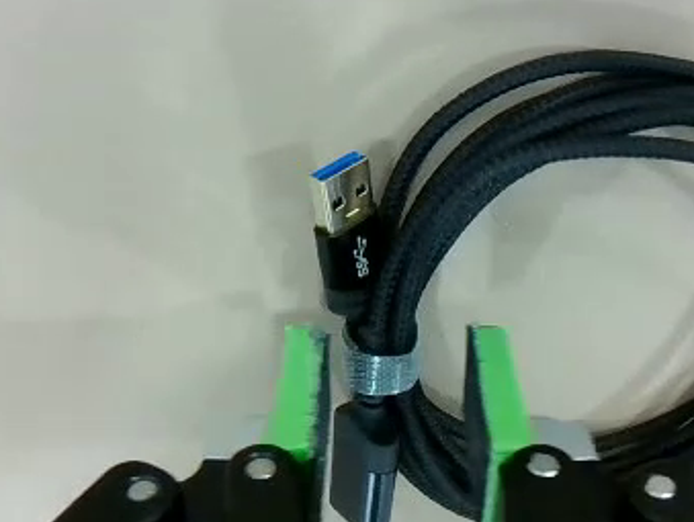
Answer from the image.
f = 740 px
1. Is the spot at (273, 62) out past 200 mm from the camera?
No
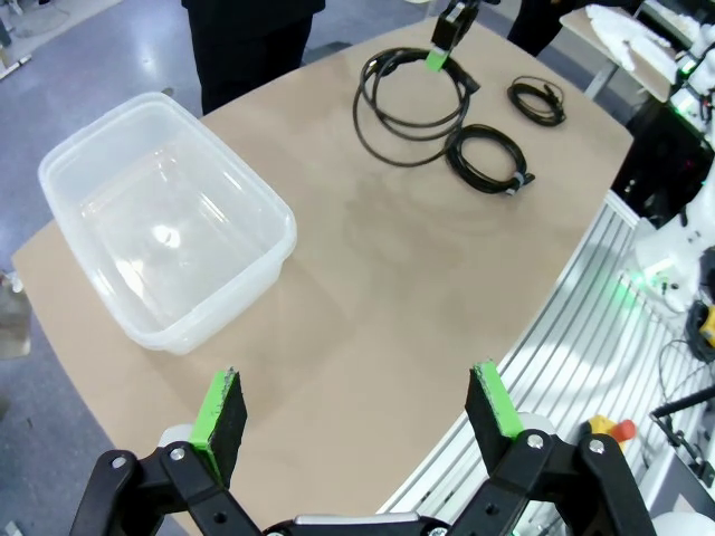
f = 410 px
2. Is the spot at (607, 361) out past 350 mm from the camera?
Yes
